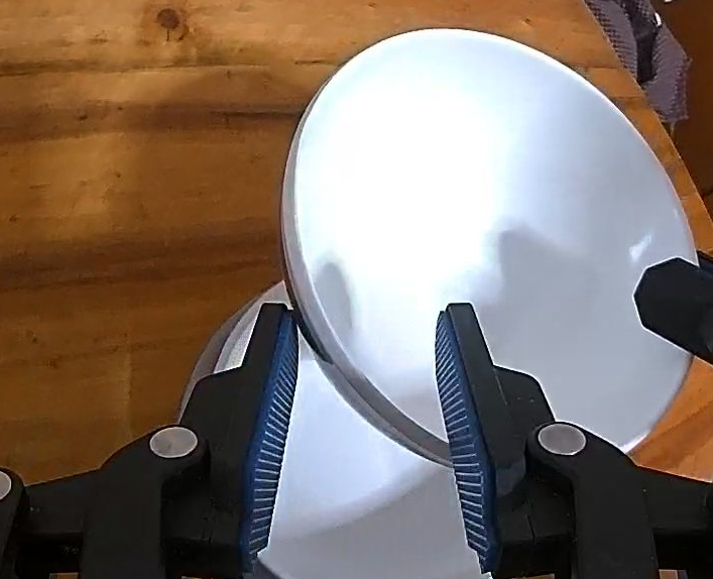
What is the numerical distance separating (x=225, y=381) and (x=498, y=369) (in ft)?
0.148

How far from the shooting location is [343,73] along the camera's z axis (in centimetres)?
13.1

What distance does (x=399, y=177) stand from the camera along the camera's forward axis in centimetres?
15.4

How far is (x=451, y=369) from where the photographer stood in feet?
0.352

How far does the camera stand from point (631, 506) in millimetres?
70

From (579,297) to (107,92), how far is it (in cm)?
21.4

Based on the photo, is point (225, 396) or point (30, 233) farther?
point (30, 233)

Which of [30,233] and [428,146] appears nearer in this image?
[428,146]

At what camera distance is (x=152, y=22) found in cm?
27.4

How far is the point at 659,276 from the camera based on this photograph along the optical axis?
141 millimetres

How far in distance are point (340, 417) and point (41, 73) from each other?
0.197 m

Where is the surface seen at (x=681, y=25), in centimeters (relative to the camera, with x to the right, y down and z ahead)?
(58.2, -44.1, 91.4)

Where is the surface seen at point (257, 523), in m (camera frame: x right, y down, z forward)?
(-0.014, 0.033, 0.082)

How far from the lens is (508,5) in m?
0.383

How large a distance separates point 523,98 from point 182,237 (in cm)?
14.6

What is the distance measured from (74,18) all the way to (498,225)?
8.95 inches

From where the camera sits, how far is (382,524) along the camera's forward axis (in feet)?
0.696

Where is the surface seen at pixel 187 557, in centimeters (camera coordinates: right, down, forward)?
(-2.2, 3.6, 7.5)

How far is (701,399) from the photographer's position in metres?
0.309

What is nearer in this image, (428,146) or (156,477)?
(156,477)

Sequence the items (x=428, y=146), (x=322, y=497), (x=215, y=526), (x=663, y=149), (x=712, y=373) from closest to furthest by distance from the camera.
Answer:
(x=215, y=526)
(x=428, y=146)
(x=322, y=497)
(x=712, y=373)
(x=663, y=149)

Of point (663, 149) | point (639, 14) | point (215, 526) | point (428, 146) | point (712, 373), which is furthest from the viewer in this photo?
point (639, 14)

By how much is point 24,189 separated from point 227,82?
11.0cm
